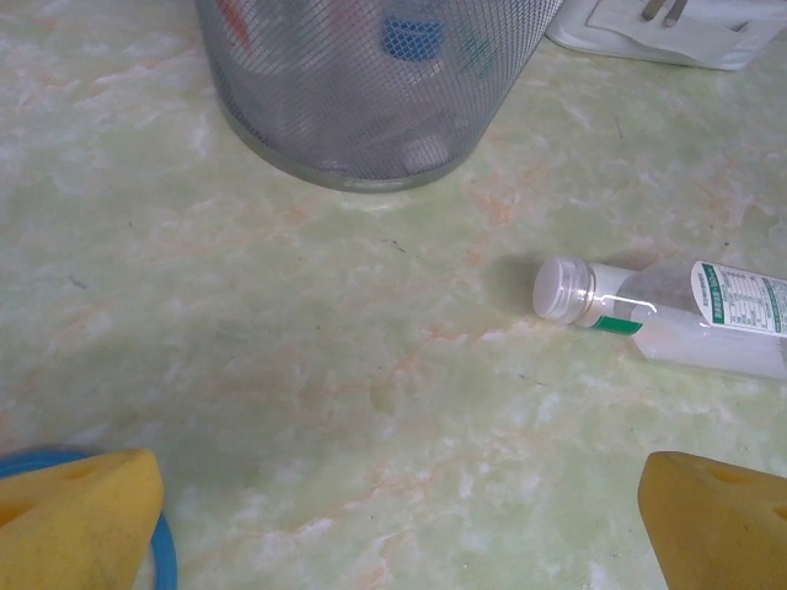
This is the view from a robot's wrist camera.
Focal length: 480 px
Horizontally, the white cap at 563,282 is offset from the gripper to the right.
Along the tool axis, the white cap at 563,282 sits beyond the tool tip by 0.184 m.
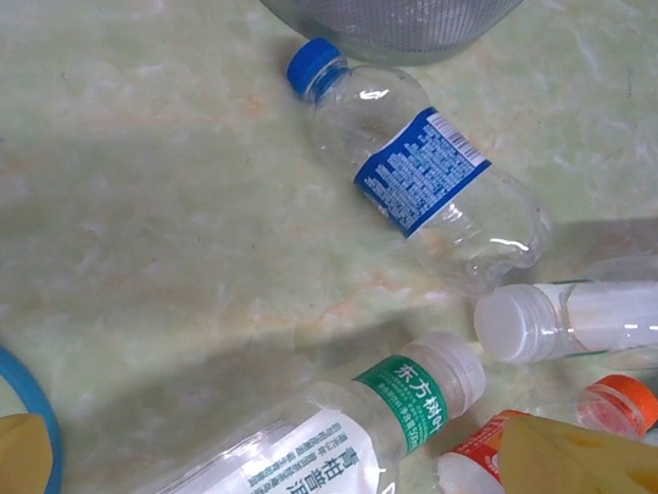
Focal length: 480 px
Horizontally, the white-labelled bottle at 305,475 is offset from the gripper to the right.
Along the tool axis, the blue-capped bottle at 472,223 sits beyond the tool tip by 0.134 m.
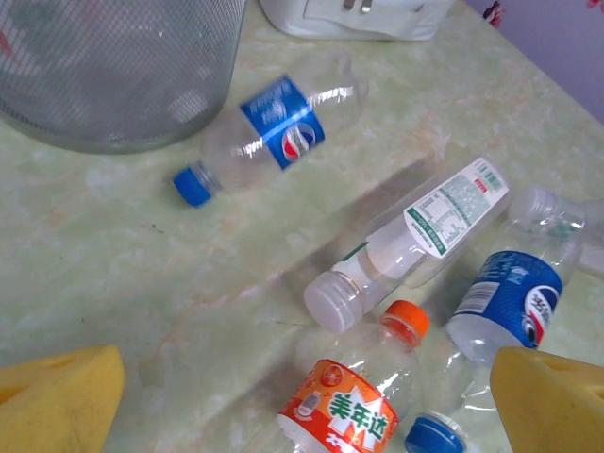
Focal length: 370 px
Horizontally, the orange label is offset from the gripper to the right.
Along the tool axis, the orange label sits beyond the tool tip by 0.056 m.
